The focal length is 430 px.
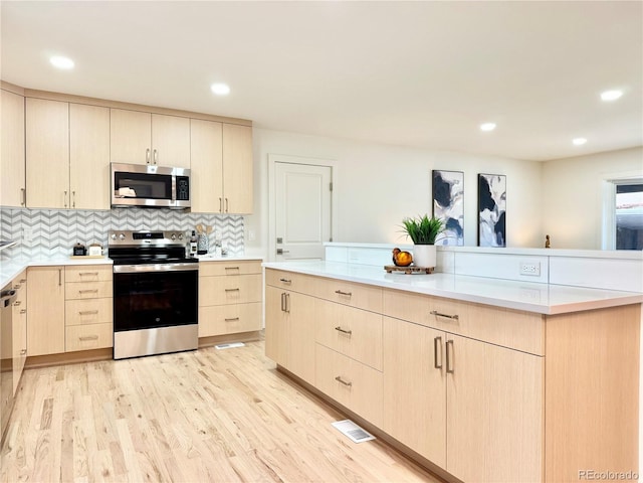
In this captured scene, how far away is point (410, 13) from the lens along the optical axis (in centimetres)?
239

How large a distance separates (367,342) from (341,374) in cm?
36

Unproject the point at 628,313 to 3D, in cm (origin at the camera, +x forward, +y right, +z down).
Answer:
(162, 116, 27)

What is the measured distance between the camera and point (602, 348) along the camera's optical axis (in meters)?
1.55

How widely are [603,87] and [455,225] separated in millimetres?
3090

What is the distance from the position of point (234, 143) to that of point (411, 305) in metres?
3.20

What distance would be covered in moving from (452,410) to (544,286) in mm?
685

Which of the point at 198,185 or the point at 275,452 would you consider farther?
the point at 198,185

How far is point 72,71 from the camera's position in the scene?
3.24 m

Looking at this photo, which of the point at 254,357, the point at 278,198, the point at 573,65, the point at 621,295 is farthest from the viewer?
the point at 278,198

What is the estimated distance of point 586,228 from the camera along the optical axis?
6941 mm

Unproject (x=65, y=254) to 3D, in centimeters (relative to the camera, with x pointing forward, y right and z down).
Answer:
(403, -241, 12)

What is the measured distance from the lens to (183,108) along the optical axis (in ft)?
13.6

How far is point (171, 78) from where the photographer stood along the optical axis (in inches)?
132

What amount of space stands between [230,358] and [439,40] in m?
3.03

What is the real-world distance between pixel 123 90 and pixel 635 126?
18.3ft

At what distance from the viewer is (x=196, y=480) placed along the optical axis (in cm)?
192

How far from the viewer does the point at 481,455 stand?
1.62m

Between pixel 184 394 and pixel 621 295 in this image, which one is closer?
pixel 621 295

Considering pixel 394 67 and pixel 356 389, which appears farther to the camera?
pixel 394 67

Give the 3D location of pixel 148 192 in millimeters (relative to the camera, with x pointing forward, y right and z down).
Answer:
(4043, -1640, -461)

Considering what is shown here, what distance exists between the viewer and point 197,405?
9.15 ft

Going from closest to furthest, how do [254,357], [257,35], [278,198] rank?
1. [257,35]
2. [254,357]
3. [278,198]
